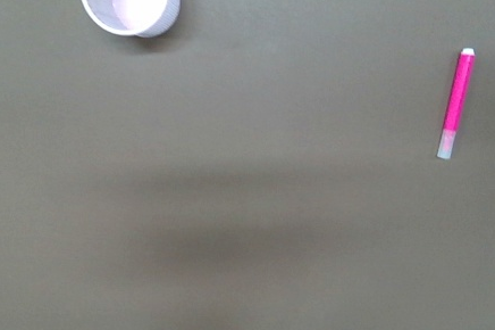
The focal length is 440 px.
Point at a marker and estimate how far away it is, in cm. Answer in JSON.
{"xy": [461, 79], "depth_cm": 51.2}
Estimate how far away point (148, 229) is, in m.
0.598
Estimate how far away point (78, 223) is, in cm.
60.1
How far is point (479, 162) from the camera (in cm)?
54.7
